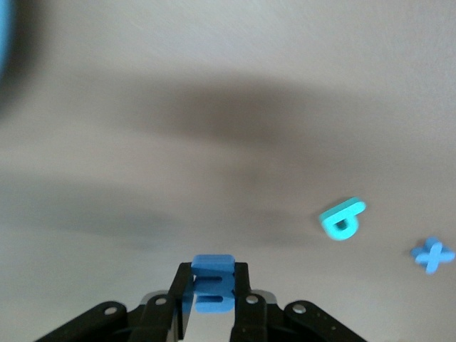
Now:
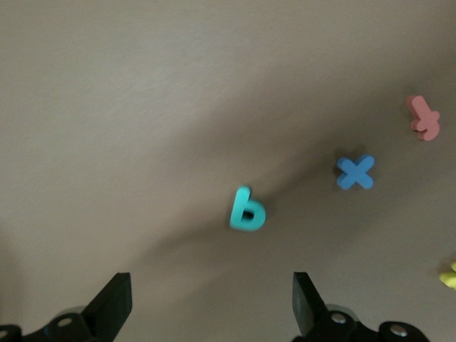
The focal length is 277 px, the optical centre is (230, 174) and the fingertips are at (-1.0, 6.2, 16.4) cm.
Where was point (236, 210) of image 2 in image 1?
[338, 215]
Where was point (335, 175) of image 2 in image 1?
[416, 246]
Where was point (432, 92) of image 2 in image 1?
out of view
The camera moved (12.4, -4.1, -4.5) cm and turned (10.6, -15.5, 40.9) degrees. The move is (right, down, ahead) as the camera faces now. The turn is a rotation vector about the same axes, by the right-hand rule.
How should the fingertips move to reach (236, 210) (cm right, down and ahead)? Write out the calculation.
In image 1: (338, 215)
Lens distortion: small
With the camera's turn undone = (338, 215) rotated by (-10.6, 15.5, -40.9) degrees = (454, 149)
Disparity in x = 454 - 236 = 218 px
Pixels from centre = 454 - 230 = 224 px
Depth = (focal length * move right - pixels from centre * move ahead) / disparity = (277 * 12.4 - 224 * (-4.5)) / 218 = (3434.8 - (-1008)) / 218 = 4442.8 / 218 = 20.4 cm
Right of the camera = (x - centre x) * depth / focal length = (236 - 230) * 20.4 / 277 = 0.4 cm
Down from the camera = (y - centre y) * depth / focal length = (210 - 174) * 20.4 / 277 = 2.7 cm
Offset = (right, down, depth) - fingertips = (0.4, 2.7, 20.4) - (-1.0, 6.2, 16.4) = (1.4, -3.5, 4.0) cm
Would closing now pinch that exact spot? no
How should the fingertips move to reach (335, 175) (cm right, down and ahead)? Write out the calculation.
In image 1: (416, 246)
Lens distortion: small
With the camera's turn undone = (416, 246) rotated by (-10.6, 15.5, -40.9) degrees = (577, 108)
Disparity in x = 577 - 335 = 242 px
Pixels from centre = 577 - 230 = 347 px
Depth = (focal length * move right - pixels from centre * move ahead) / disparity = (277 * 12.4 - 347 * (-4.5)) / 242 = (3434.8 - (-1561.5)) / 242 = 4996.3 / 242 = 20.6 cm
Right of the camera = (x - centre x) * depth / focal length = (335 - 230) * 20.6 / 277 = 7.8 cm
Down from the camera = (y - centre y) * depth / focal length = (175 - 174) * 20.6 / 277 = 0.1 cm
Offset = (right, down, depth) - fingertips = (7.8, 0.1, 20.6) - (-1.0, 6.2, 16.4) = (8.8, -6.1, 4.2) cm
Would closing now pinch that exact spot? no
